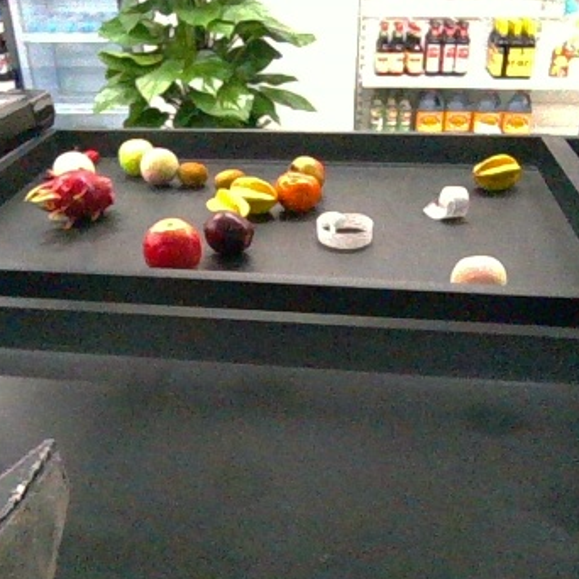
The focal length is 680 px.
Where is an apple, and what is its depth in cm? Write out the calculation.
Position in the image: (171, 242)
Endpoints: (143, 243), (200, 243)
Apparent span = 200 − 143 = 57 px
Real span ≈ 9.2 cm
Distance = focal length × real span ÷ apparent span = 680 × 9.2 ÷ 57 = 109.8 cm
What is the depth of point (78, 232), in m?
1.237
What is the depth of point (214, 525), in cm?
65.2
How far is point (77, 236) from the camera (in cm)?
122.3
